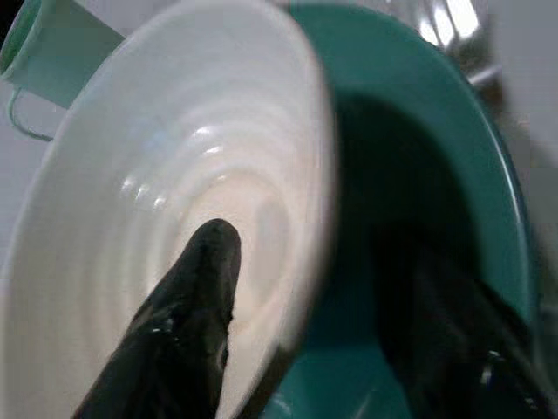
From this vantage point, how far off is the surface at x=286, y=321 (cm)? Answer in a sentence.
The surface at x=286, y=321 is at a depth of 6.5cm.

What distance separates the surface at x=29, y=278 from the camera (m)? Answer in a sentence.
Relative to the camera, the surface at x=29, y=278 sits at a depth of 0.152m.

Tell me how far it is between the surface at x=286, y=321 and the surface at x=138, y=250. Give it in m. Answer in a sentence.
Going straight from the surface at x=286, y=321 to the surface at x=138, y=250 covers 0.122m.

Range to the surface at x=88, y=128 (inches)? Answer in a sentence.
The surface at x=88, y=128 lies at roughly 6.1in from the camera.

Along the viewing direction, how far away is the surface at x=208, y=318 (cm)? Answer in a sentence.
Along the camera's viewing axis, the surface at x=208, y=318 is 6.9cm out.

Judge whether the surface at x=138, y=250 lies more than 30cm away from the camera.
nope

